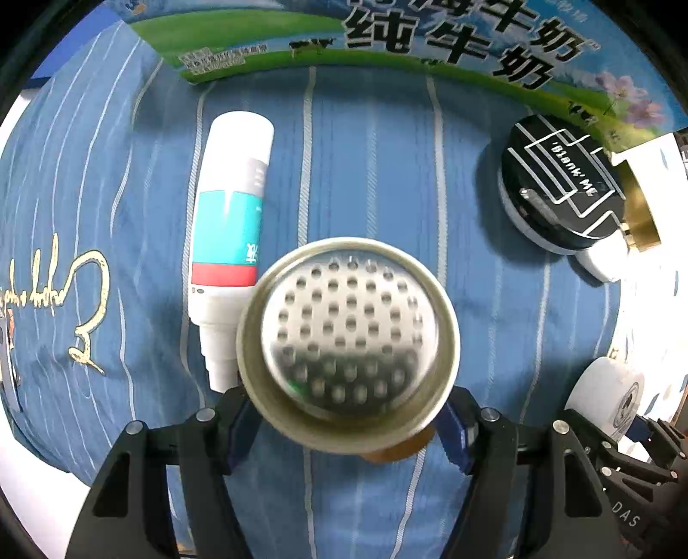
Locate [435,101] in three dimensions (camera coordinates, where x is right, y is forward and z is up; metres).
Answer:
(0.046, 0.104, 0.098)

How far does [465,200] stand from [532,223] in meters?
0.04

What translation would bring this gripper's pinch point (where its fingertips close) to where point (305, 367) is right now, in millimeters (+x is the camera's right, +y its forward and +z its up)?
(-11, -62, 14)

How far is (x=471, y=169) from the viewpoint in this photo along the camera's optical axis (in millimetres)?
107

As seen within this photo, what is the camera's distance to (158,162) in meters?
0.11

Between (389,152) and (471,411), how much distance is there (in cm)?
11.1

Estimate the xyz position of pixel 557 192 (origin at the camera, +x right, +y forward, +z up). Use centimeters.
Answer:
(10.5, 9.3, 4.9)

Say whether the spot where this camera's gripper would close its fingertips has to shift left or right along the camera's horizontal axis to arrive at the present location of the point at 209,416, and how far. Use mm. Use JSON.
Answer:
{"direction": "left", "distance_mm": 43}

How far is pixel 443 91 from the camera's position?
104 mm

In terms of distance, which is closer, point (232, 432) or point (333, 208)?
point (232, 432)

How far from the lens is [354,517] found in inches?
4.42

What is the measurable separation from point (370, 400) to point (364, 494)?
94 millimetres

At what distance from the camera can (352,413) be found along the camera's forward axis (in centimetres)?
6.6

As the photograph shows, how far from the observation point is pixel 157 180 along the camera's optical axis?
0.372 ft

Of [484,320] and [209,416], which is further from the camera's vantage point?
[484,320]

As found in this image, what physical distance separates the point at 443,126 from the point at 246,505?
245mm

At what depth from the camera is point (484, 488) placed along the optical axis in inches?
1.64

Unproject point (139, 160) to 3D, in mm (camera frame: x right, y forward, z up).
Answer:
(-127, 109, 80)

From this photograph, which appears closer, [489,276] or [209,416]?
[209,416]

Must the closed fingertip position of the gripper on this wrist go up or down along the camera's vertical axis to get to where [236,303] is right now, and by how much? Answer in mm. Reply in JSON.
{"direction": "up", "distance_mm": 30}

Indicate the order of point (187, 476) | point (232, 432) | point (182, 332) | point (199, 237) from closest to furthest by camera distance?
point (187, 476) < point (232, 432) < point (199, 237) < point (182, 332)

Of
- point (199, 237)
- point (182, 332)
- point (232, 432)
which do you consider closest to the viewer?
point (232, 432)

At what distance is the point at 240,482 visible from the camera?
0.12 m

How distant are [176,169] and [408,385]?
15.3cm

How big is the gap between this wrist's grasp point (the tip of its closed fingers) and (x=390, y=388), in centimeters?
6.5

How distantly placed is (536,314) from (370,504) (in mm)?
137

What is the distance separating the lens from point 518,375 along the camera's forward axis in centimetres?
10.9
